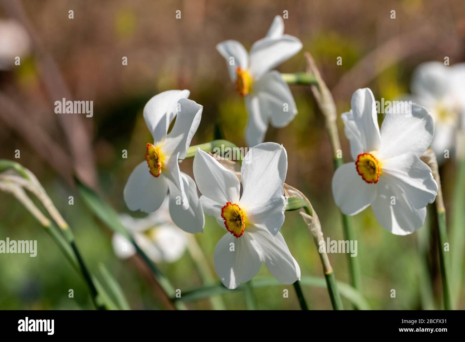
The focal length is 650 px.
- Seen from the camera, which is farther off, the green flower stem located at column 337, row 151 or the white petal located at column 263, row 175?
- the green flower stem
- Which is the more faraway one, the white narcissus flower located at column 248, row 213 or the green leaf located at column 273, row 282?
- the green leaf
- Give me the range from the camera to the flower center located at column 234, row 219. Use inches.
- 10.5 inches
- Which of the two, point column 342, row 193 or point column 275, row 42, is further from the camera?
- point column 275, row 42
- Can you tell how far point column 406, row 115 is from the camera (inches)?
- 10.8 inches
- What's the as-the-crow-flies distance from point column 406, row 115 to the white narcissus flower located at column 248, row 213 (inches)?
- 3.1 inches
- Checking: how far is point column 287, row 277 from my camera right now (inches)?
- 10.2 inches
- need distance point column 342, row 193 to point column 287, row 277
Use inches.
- 1.9 inches
